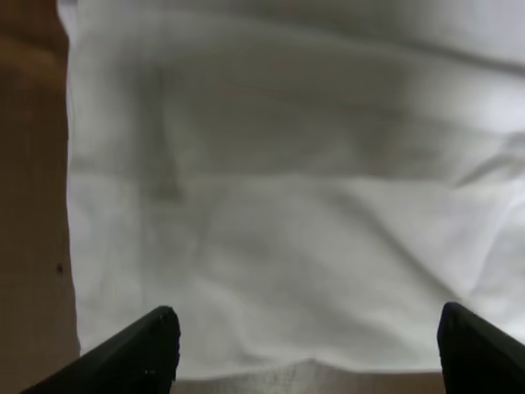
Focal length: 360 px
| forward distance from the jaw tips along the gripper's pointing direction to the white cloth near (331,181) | 58 mm. |
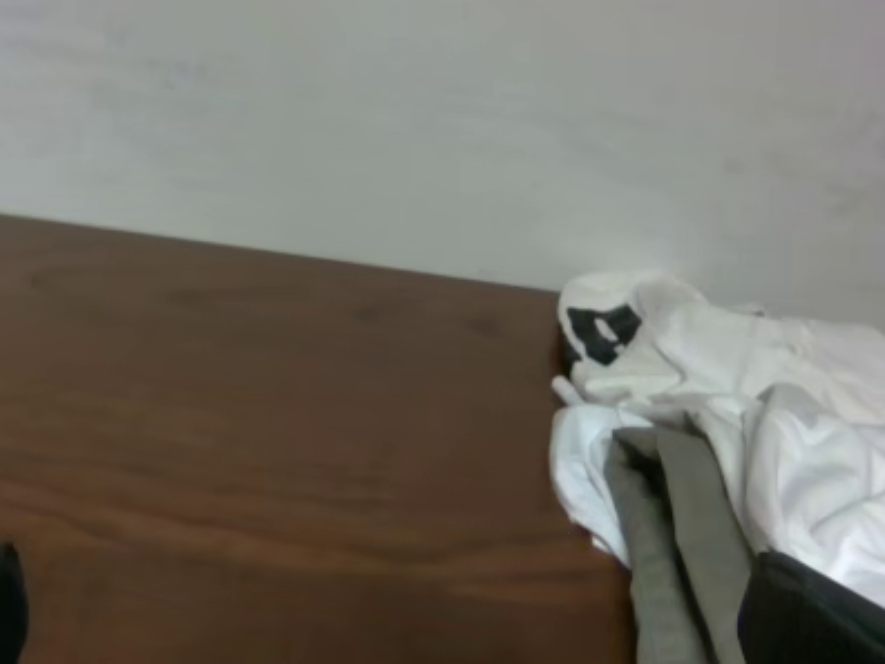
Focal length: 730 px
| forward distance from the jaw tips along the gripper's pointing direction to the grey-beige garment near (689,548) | 160 mm. |
